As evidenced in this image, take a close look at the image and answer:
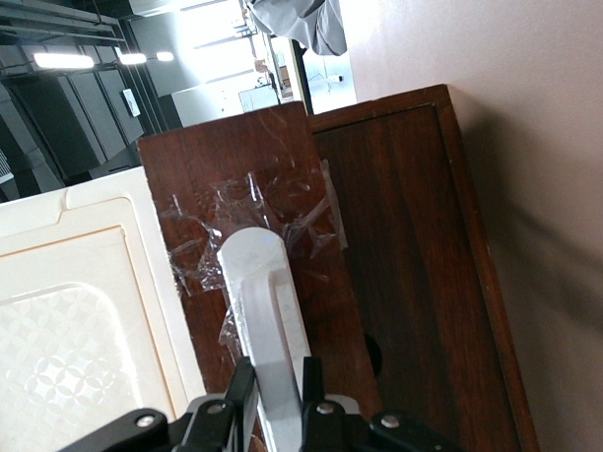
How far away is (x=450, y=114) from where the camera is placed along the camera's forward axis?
27.6 centimetres

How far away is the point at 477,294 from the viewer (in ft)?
0.91

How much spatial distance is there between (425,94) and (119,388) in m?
0.31

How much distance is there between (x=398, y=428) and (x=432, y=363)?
0.20 metres

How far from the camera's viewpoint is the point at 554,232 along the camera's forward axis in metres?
0.21

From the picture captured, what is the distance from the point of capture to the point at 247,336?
150 mm

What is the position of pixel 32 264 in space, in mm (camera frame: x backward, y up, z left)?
(-270, -27, 192)

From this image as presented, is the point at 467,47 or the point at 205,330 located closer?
the point at 205,330

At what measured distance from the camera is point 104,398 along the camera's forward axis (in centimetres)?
27.8

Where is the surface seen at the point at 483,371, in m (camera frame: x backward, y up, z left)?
(-0.279, -0.109, -0.135)

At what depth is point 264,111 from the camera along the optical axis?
17.6 cm

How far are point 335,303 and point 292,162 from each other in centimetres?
6.9

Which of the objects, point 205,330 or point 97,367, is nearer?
point 205,330

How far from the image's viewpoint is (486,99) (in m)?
0.24

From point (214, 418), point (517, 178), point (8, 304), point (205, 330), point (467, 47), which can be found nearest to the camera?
point (214, 418)

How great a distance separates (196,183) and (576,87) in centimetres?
17.4

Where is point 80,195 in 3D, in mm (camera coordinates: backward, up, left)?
(-269, 21, 156)

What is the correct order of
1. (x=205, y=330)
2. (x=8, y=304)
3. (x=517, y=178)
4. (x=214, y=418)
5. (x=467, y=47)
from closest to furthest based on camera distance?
1. (x=214, y=418)
2. (x=205, y=330)
3. (x=517, y=178)
4. (x=467, y=47)
5. (x=8, y=304)

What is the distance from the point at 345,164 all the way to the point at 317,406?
0.615 feet

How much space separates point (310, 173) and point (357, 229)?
10.5 cm

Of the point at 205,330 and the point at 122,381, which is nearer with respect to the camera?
the point at 205,330

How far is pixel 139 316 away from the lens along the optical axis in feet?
0.90

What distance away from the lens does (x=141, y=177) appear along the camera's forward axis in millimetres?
270
